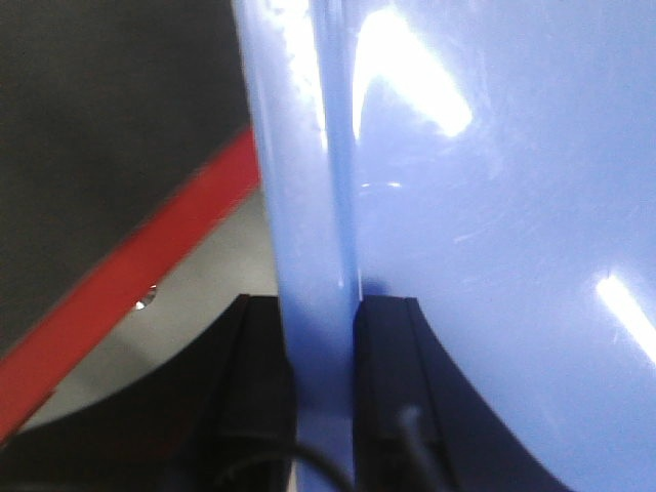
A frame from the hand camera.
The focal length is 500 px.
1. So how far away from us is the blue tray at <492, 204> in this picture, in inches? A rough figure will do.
5 in
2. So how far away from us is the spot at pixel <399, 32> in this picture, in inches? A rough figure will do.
4 in
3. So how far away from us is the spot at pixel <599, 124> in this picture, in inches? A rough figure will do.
5 in
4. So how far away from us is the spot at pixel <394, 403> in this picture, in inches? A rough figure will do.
3 in
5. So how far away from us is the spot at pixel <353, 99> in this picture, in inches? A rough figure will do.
4 in
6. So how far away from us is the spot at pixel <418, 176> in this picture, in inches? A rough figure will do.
5 in
